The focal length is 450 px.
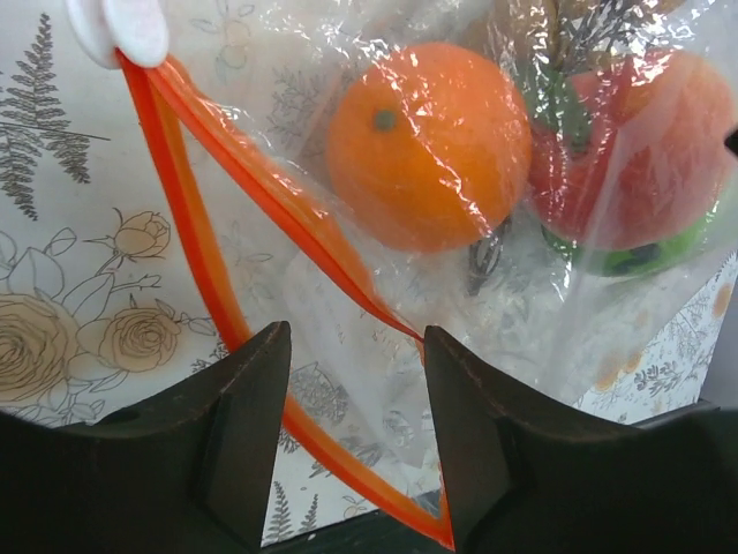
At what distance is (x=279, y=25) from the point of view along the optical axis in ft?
0.557

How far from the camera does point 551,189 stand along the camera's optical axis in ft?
0.536

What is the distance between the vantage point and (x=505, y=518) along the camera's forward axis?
69 millimetres

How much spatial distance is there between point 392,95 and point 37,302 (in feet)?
0.446

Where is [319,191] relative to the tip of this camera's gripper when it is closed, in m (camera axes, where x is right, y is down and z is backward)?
(-0.015, -0.055, -0.037)

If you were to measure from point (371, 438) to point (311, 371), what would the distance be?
62 millimetres

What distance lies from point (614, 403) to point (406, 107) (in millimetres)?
376

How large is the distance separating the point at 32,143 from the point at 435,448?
25.4 cm

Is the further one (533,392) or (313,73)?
(313,73)

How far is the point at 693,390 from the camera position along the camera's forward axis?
508 millimetres

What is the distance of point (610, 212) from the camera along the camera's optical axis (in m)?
0.162

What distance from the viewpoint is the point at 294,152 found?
0.184m

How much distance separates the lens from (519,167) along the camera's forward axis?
0.157 meters

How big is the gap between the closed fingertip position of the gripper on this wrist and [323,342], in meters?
0.070

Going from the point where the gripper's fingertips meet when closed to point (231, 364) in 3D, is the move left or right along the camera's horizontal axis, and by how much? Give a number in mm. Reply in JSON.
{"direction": "left", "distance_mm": 29}

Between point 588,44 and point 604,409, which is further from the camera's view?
point 604,409

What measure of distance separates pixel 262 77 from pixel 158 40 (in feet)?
0.311

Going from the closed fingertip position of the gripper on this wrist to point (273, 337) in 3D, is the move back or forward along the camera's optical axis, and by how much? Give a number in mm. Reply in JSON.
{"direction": "back", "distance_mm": 21}

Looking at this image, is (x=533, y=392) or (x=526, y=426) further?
(x=533, y=392)

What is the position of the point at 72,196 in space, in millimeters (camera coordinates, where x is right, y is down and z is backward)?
(-95, -28, -148)

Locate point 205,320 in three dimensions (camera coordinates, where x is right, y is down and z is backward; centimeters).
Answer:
(-6.2, 1.6, -18.3)

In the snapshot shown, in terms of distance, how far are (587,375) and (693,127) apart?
259 millimetres

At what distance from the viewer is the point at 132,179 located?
0.511ft

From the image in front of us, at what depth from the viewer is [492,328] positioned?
0.280 meters

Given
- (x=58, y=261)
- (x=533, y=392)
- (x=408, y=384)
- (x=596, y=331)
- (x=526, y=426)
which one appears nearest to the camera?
(x=526, y=426)

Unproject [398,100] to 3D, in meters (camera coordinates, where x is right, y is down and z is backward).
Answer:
(0.012, -0.057, -0.142)

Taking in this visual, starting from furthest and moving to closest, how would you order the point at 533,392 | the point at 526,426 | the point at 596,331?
the point at 596,331 > the point at 533,392 > the point at 526,426
